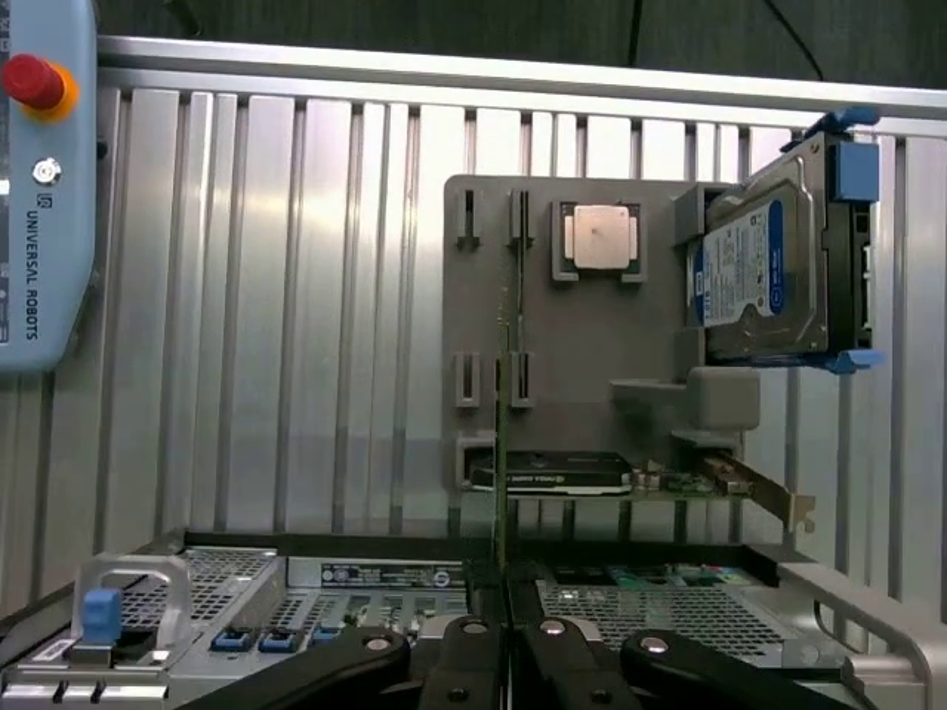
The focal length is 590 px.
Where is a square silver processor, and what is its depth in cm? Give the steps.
Position in the image: (600, 232)
Edge pixels: (564, 238), (637, 238)
Size in the image = 637 - 564 = 73 px
Physical size ≈ 4.9 cm
Depth = focal length · physical size / size in the image = 590 · 4.9 / 73 = 39.6 cm
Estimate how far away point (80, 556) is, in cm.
38.5
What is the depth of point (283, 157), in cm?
40.4
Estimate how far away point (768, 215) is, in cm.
29.9
